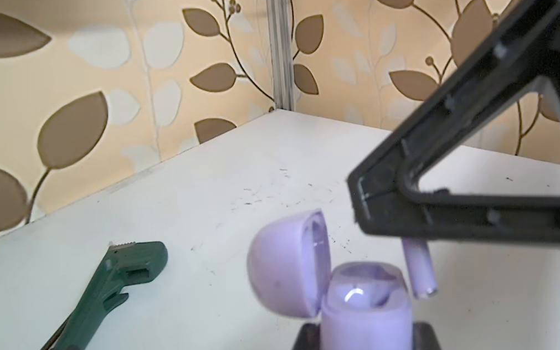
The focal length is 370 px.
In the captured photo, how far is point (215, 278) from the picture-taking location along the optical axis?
1.380 ft

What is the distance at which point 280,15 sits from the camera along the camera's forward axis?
830 mm

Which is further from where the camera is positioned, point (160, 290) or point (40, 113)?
point (40, 113)

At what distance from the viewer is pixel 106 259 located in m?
0.44

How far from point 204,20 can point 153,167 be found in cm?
26.8

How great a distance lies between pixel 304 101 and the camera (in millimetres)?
908

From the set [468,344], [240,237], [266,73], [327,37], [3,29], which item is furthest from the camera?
[266,73]

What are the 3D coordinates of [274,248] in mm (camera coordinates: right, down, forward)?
(0, 15, 88)

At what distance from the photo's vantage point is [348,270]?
0.09 meters

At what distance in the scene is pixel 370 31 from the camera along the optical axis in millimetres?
728

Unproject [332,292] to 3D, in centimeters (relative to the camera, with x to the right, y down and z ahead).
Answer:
(1.2, 2.4, 8.4)

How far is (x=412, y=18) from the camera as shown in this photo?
25.91 inches

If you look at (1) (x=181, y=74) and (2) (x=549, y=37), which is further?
(1) (x=181, y=74)

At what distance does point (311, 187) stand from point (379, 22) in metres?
0.37

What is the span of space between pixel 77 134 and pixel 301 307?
60.3 centimetres

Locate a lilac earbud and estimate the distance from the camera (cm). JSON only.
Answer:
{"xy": [421, 271], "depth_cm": 8.6}

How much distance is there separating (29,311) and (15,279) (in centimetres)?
6.2

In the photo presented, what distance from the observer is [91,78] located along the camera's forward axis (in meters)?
0.61
